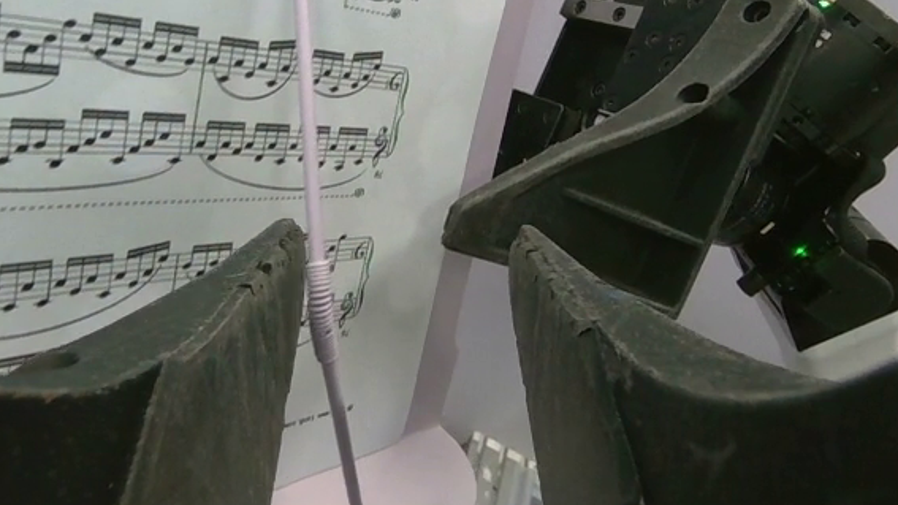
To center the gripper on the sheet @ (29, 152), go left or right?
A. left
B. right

A

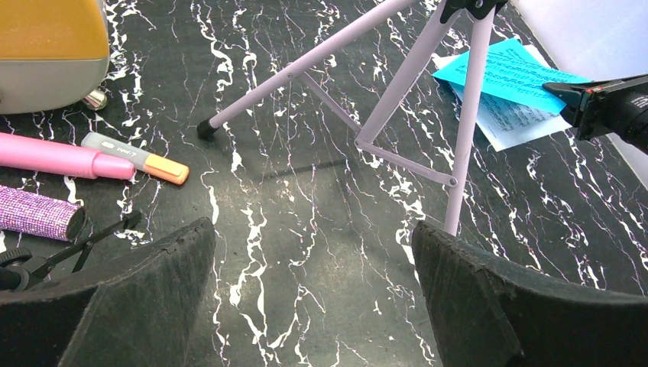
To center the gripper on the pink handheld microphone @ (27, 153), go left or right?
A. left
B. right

A

